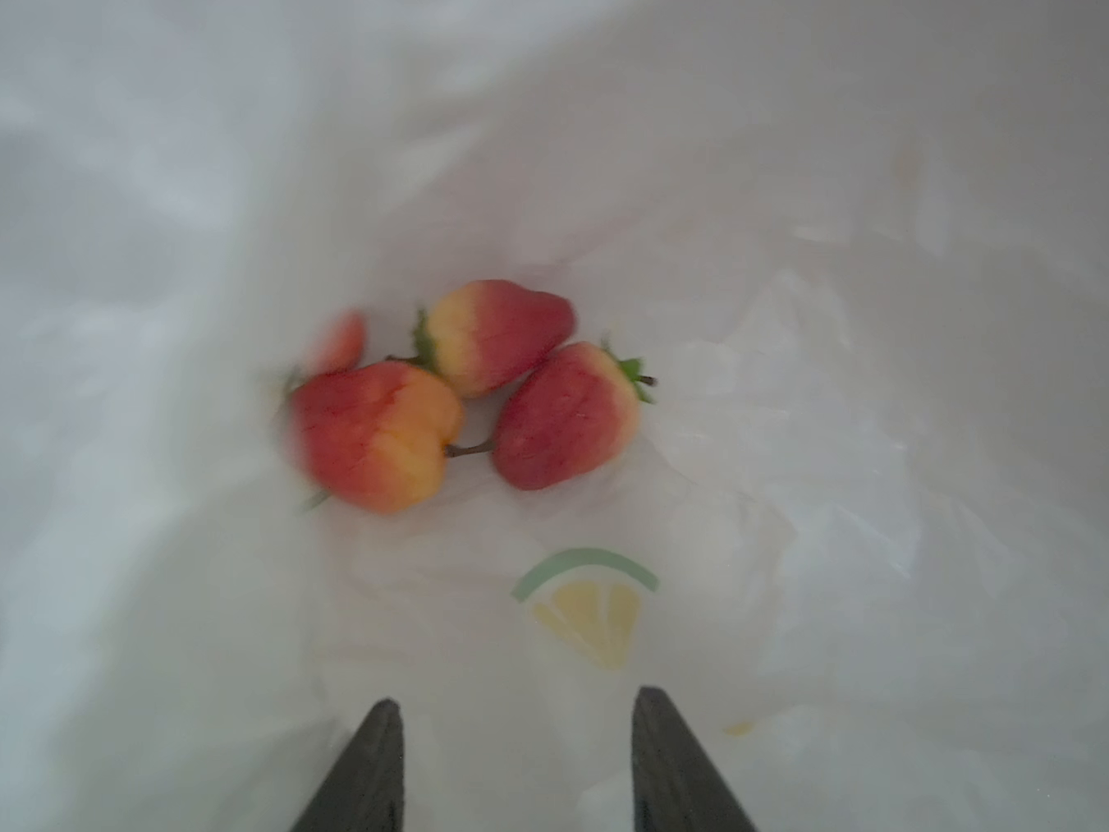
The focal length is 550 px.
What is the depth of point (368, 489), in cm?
22.4
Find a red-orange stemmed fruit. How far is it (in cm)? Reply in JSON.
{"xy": [495, 326], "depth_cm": 25.3}
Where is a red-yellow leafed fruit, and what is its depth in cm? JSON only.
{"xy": [374, 419], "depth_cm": 22.6}
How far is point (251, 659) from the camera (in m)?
0.197
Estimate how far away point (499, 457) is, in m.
0.253
